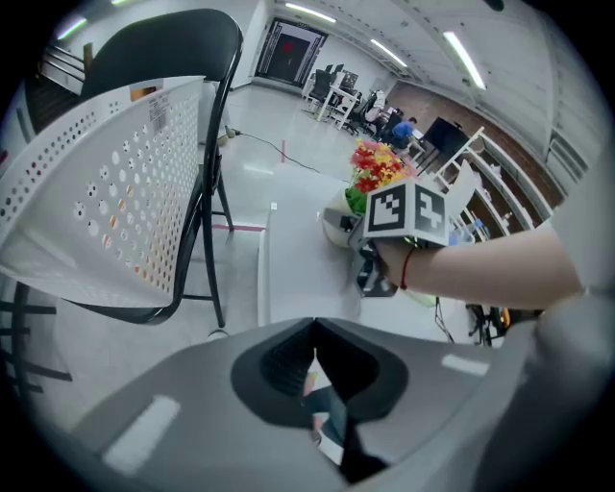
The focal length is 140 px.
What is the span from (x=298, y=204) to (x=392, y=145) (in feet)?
13.27

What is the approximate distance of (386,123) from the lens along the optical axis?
265.8 centimetres

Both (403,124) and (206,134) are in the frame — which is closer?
(206,134)

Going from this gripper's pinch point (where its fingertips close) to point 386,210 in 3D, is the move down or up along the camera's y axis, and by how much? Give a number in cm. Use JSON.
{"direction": "up", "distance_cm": 9.2}

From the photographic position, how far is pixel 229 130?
3.250 ft

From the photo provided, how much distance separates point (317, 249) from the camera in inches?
10.91

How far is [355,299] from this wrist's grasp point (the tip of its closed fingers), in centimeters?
16.9

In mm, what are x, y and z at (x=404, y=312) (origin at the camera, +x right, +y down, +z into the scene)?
(214, 157, 287)

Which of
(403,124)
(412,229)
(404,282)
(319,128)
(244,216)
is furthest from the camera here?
(403,124)

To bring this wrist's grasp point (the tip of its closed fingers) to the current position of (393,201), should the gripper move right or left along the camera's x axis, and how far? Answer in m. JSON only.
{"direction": "right", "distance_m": 0.080}

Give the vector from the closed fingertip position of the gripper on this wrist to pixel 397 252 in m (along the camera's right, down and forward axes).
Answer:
(0.102, -0.045, 0.061)

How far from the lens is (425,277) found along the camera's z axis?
0.14m

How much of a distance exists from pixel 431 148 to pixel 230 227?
177.72 inches

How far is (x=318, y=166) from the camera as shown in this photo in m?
1.33

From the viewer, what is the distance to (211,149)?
21.3cm

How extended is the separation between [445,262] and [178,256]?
36.6 centimetres

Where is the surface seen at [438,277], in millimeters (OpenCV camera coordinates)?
(137, 34, 126)

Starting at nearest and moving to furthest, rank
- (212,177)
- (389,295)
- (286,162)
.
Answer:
(389,295), (212,177), (286,162)

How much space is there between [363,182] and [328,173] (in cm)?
129.6

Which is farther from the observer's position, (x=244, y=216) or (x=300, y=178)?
(x=244, y=216)

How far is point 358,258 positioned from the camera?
22.3 cm

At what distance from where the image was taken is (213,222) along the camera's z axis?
0.65m

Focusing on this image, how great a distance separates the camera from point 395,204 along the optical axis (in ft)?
0.45

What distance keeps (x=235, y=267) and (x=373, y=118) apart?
3.79m

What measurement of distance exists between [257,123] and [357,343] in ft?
7.05

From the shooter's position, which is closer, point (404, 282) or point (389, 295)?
point (404, 282)

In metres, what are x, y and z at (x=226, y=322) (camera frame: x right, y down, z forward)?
(-0.337, 0.302, 0.482)
